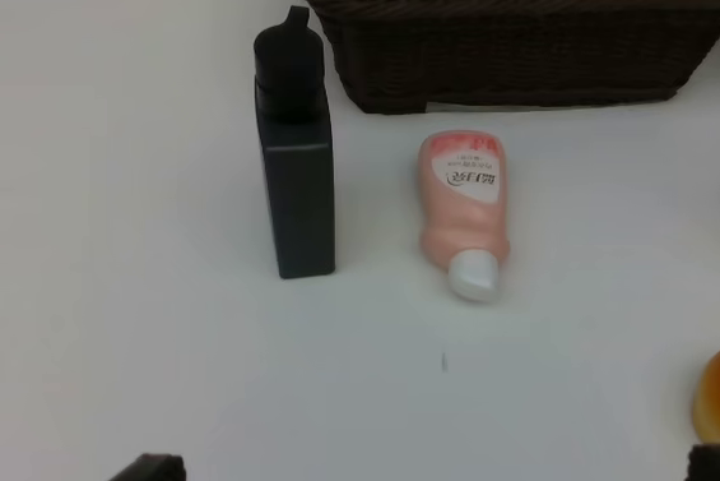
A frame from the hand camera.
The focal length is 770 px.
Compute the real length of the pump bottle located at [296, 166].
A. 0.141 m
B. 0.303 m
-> A
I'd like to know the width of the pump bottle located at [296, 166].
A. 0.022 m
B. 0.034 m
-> B
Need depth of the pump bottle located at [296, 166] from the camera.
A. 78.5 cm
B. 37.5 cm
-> B
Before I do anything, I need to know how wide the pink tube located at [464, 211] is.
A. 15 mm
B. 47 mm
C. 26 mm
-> B
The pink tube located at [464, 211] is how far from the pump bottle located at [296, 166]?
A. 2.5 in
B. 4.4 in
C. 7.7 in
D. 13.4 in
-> B
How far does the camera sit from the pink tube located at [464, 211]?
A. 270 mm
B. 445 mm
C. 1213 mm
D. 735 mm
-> B
